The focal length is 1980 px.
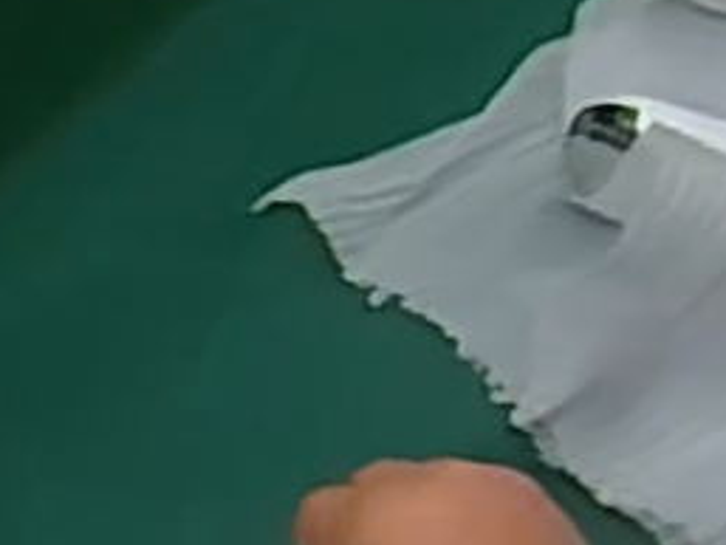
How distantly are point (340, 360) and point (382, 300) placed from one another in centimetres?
3.7

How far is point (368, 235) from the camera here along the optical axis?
79.4cm

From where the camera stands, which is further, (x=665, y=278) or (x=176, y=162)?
(x=176, y=162)

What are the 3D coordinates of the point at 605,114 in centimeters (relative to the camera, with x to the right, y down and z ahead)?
(9.2, -6.0, 76.4)

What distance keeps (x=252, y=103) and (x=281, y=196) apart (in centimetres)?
6.4

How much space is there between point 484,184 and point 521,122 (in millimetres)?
36

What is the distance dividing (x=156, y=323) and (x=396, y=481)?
0.205m

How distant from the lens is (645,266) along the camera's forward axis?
702 millimetres

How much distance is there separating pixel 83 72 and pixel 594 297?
0.291 metres

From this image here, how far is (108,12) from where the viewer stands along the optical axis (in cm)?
91.5

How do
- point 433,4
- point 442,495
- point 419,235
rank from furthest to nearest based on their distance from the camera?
1. point 433,4
2. point 419,235
3. point 442,495

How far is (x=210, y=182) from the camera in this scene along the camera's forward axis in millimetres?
822

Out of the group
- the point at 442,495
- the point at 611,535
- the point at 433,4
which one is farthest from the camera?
the point at 433,4

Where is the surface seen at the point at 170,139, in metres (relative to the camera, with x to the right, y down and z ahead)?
(-0.082, -0.057, 0.843)

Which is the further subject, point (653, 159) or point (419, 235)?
point (419, 235)

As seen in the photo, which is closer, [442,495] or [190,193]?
[442,495]

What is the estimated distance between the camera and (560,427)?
71.3 centimetres

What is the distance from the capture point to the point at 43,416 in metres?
0.740

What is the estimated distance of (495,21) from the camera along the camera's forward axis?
2.892 feet

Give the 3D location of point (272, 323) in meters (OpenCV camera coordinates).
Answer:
(-0.035, 0.020, 0.763)

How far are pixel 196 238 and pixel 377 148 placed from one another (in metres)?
0.087

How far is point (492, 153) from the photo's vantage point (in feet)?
2.697

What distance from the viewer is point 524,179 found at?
81.3cm
